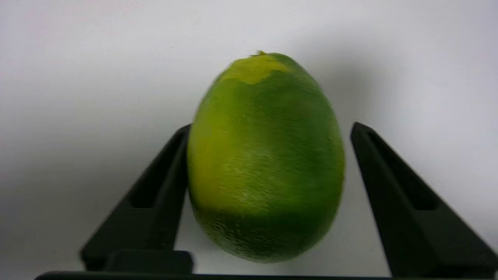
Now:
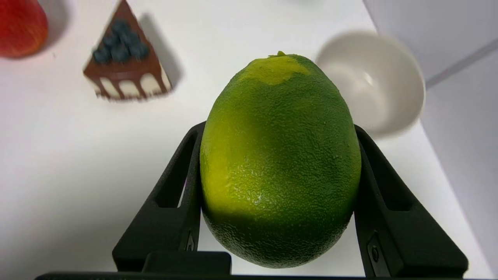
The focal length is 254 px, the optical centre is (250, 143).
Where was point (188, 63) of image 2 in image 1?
out of view
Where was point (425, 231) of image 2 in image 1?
on the gripper
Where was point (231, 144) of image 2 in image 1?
moved
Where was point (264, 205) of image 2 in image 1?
moved
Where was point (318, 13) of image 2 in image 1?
out of view
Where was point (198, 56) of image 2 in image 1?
out of view
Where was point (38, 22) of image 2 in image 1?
out of view
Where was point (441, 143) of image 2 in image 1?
out of view
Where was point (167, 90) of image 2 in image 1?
out of view
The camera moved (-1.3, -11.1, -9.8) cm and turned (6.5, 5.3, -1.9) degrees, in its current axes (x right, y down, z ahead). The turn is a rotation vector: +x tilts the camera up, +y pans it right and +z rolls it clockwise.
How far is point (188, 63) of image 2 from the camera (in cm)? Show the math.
Same point in image 1: out of view, so can't triangulate
Depth by eye ≈ 29.6 cm
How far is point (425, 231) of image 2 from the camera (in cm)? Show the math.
Same point in image 1: it moves with the camera, so can't triangulate
Depth by eye ≈ 7.6 cm
